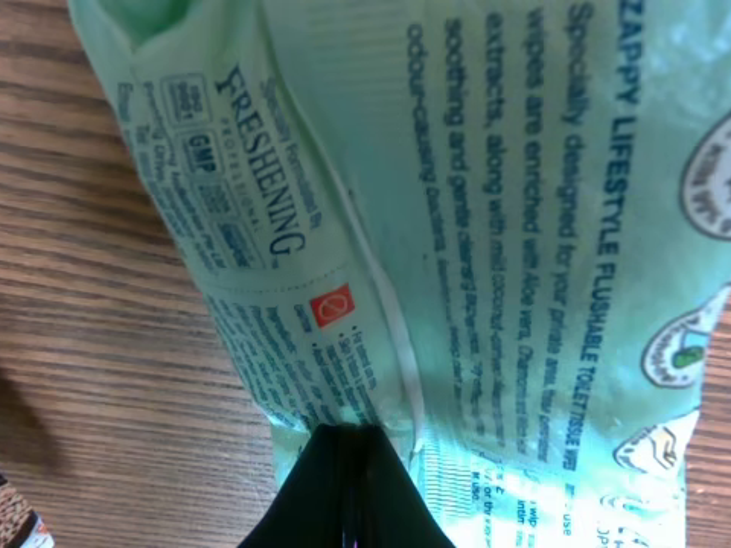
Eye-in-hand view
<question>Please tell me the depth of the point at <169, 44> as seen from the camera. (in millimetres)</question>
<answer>The depth is 63 millimetres.</answer>
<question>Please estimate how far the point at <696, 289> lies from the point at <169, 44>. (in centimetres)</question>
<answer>I get 8.4 centimetres.</answer>
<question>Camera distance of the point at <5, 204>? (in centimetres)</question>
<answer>About 8.1 centimetres from the camera.</answer>
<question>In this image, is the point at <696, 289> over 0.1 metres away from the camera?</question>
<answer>Nope.</answer>
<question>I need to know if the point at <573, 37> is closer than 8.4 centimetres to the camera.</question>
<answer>Yep.</answer>
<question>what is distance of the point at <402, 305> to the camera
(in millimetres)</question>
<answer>Roughly 87 millimetres.</answer>
